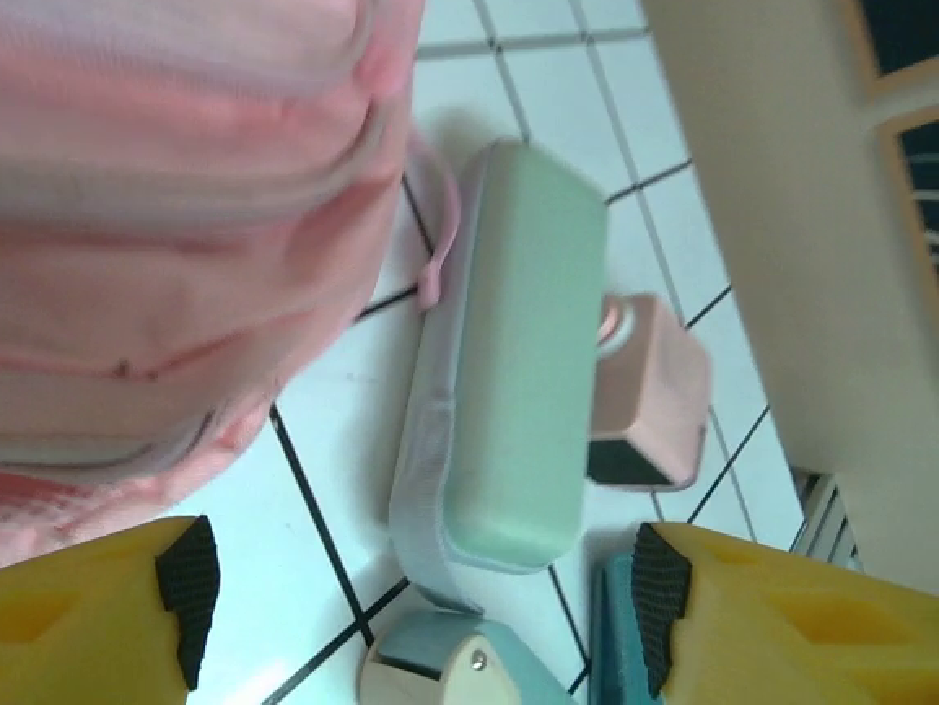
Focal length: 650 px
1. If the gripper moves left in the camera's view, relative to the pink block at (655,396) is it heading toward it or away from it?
Away from it.
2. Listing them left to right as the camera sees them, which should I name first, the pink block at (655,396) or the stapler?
The stapler.
